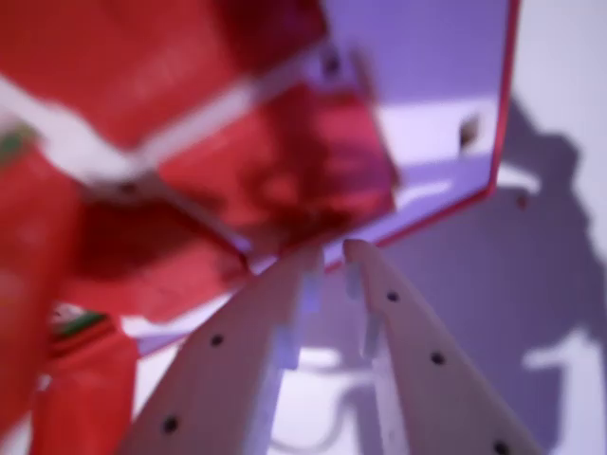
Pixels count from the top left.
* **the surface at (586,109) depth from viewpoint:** 75 mm.
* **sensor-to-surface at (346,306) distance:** 91 mm.
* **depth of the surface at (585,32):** 72 mm.
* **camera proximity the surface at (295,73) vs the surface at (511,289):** The surface at (295,73).
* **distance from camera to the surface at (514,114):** 77 mm.
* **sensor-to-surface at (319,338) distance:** 93 mm.
